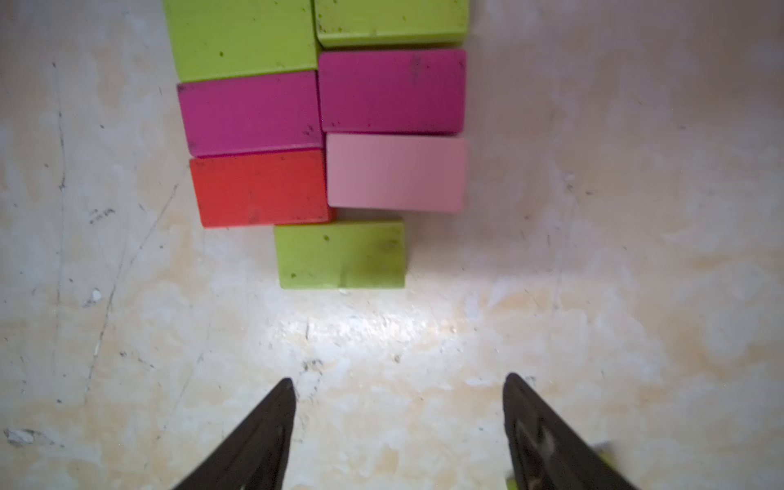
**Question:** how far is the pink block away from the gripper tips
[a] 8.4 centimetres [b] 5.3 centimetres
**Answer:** [a] 8.4 centimetres

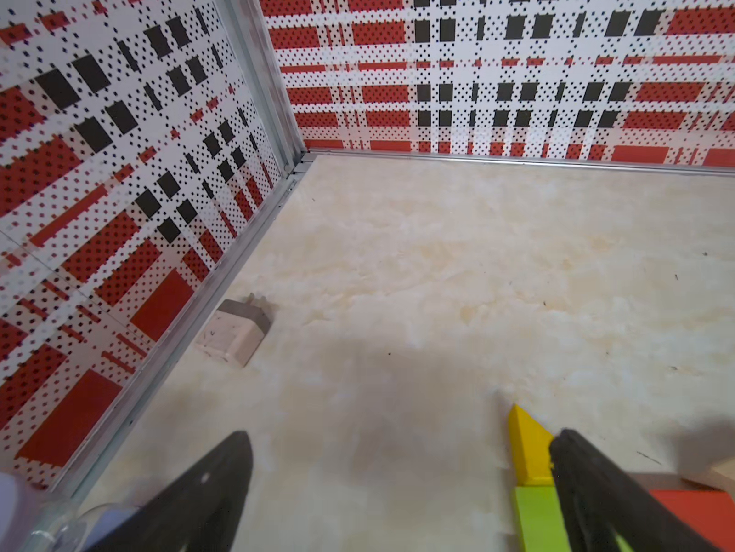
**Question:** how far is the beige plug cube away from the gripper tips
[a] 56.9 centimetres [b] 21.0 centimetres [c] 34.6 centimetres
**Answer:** [b] 21.0 centimetres

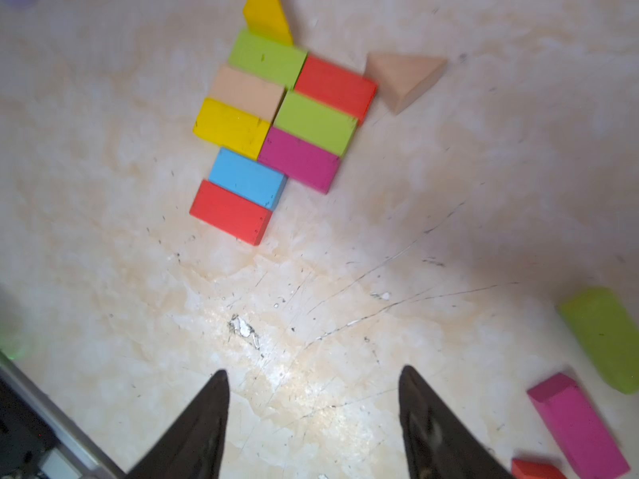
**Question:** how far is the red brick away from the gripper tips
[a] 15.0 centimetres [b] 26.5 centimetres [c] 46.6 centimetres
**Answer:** [a] 15.0 centimetres

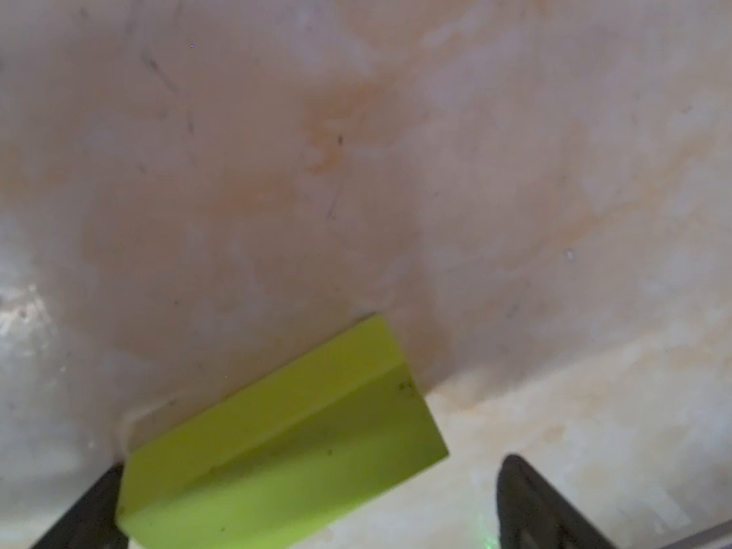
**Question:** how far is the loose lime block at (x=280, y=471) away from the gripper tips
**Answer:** 1.2 centimetres

